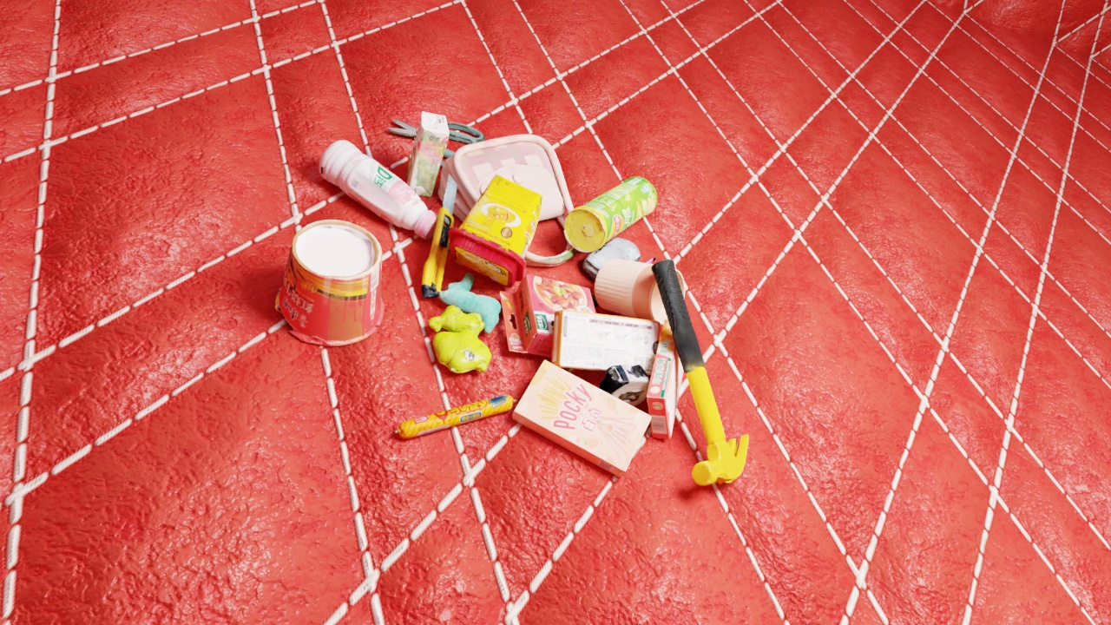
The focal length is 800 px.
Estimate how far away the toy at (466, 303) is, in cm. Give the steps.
Edges: (449, 283), (493, 328)
Actual size across the view ≈ 8.8 cm
Apparent size = √((493 - 449)² + (328 - 283)²) = 63 px
Distance = focal length × actual size / apparent size = 800 × 8.8 / 63 = 111.7 cm
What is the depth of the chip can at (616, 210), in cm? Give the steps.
Edges: (568, 242), (651, 183)
Actual size across the view ≈ 16.4 cm
Apparent size = √((651 - 568)² + (242 - 183)²) = 102 px
Distance = focal length × actual size / apparent size = 800 × 16.4 / 102 = 128.6 cm
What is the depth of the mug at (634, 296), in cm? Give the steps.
Edges: (594, 292), (660, 292)
Actual size across the view ≈ 9.6 cm
Apparent size = 660 - 594 = 66 px
Distance = focal length × actual size / apparent size = 800 × 9.6 / 66 = 116.4 cm
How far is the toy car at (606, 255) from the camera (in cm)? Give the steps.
Edges: (582, 267), (636, 245)
Actual size across the view ≈ 9.3 cm
Apparent size = √((636 - 582)² + (267 - 245)²) = 58 px
Distance = focal length × actual size / apparent size = 800 × 9.3 / 58 = 128.3 cm
